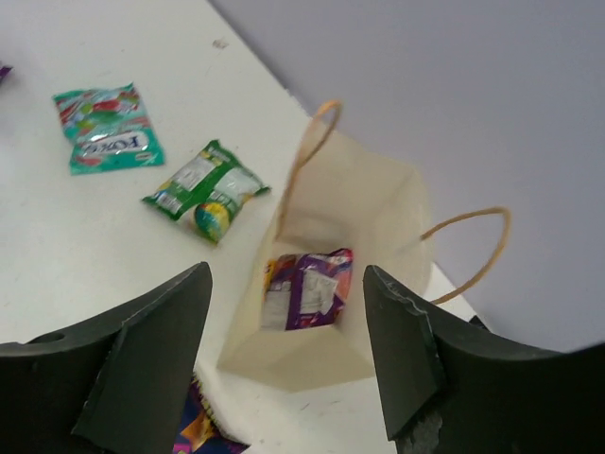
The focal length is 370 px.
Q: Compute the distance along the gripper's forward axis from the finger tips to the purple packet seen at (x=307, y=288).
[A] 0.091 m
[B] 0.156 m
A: B
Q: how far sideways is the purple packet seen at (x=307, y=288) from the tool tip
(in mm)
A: right: 11 mm
